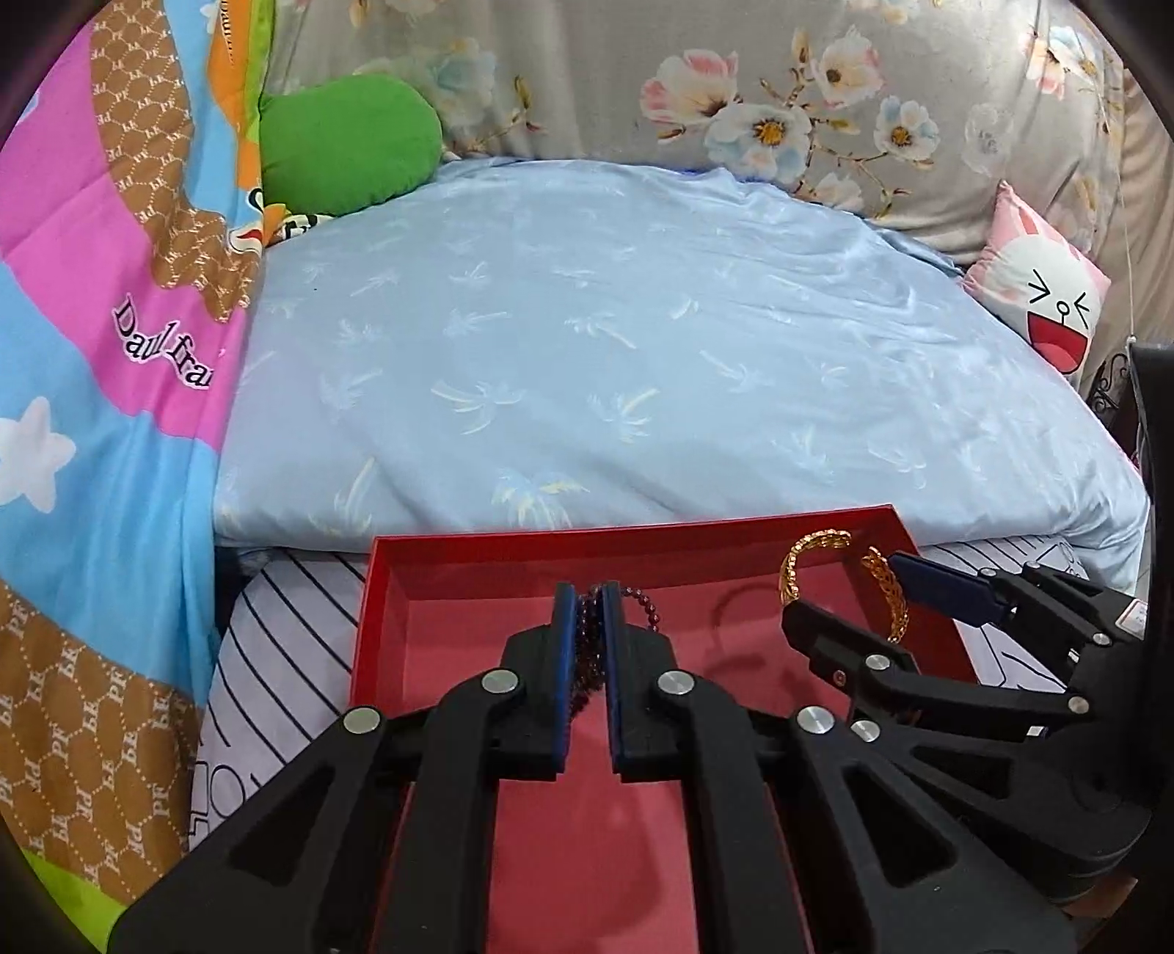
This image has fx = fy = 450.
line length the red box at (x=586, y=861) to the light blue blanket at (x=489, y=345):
0.28 m
